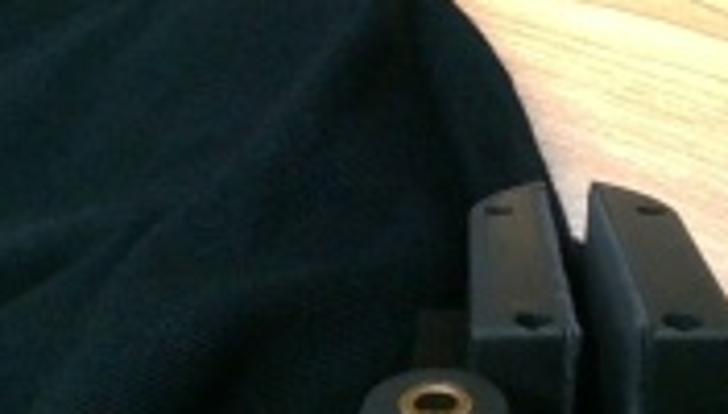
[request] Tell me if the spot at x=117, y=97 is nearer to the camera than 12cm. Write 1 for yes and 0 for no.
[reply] 0
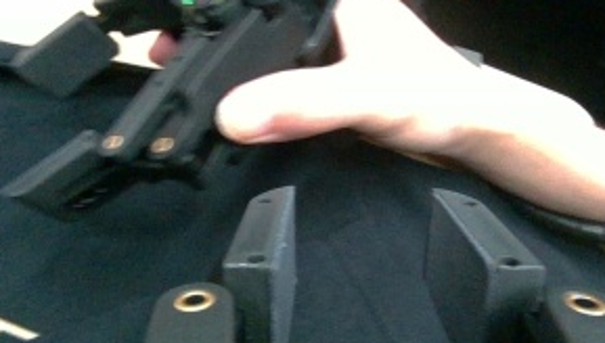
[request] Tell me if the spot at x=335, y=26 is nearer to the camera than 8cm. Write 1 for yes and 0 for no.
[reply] 0
